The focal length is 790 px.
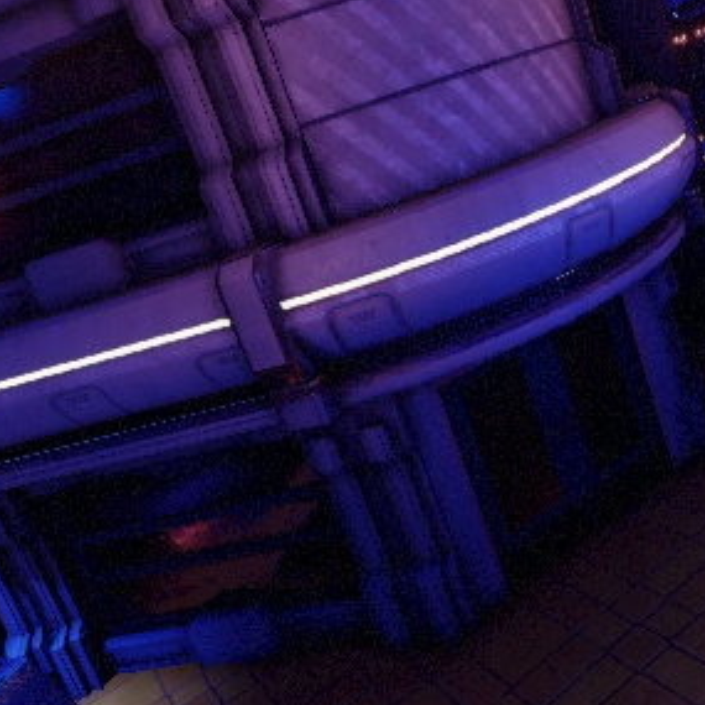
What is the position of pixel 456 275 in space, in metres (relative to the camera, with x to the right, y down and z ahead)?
(0.97, -0.72, 7.08)

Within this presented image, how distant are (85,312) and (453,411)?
3.91m

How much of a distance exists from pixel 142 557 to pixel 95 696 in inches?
70.0

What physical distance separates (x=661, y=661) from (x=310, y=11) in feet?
22.9

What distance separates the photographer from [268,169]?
299 inches

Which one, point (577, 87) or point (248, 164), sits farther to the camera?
point (577, 87)

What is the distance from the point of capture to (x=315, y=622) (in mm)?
10002

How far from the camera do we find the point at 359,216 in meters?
7.79

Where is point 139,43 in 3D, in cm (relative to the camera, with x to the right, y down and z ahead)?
(-212, -320, 822)

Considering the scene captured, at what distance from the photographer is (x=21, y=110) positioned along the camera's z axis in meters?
8.96

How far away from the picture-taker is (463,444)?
8.95 metres

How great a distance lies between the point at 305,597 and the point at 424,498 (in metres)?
2.26

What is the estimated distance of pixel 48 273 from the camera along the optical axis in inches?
361

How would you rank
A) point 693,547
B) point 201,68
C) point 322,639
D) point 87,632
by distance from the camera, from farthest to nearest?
point 87,632 > point 322,639 > point 693,547 > point 201,68

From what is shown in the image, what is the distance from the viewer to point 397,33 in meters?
7.46

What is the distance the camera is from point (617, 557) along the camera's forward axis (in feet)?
29.8

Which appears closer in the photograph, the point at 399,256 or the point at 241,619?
the point at 399,256

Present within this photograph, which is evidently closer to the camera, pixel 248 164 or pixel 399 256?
pixel 399 256

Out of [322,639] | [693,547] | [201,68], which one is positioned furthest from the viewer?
[322,639]

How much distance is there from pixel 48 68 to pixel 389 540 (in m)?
6.25

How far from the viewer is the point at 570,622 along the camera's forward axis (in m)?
8.45

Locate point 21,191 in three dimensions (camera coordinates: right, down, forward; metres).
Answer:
(-3.55, -1.84, 9.26)

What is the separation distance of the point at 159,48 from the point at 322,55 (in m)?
1.56
